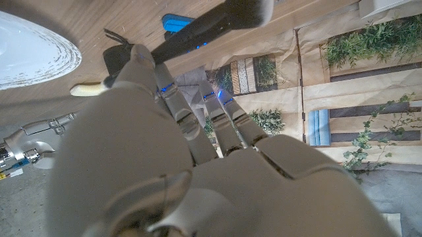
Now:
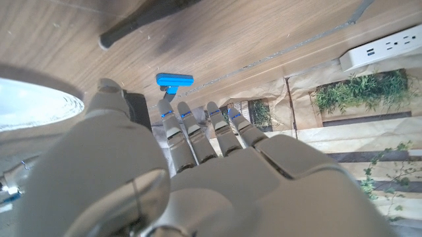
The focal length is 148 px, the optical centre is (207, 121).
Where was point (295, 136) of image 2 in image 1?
[300, 93]
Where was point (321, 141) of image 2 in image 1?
[326, 97]
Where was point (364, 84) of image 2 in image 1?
[380, 33]
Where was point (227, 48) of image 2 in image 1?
out of view
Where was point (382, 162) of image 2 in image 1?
[382, 114]
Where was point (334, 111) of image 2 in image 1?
[344, 65]
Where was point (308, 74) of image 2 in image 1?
[321, 23]
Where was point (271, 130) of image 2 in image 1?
[277, 88]
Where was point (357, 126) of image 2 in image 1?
[364, 80]
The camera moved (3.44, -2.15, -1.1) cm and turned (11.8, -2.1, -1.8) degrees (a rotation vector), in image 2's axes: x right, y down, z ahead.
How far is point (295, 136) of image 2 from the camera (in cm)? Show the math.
Same point in image 1: (300, 93)
Lens distortion: small
Corrected for the turn = (300, 93) rotated by (-11.8, 2.1, 1.8) degrees = (307, 127)
Shift in x = 307 - 295 = 12 px
Pixels from centre = 307 - 207 = 100 px
Depth = (focal length · move right - pixels from centre · move ahead) / shift = (148 · 3.44 - 100 · (-1.1)) / 12 = (509.12 - (-110)) / 12 = 619.12 / 12 = 51.6 cm
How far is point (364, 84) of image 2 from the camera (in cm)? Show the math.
Same point in image 1: (380, 33)
Lens distortion: small, but non-square pixels can throw off triangulation
Depth by eye ≈ 44.1 cm
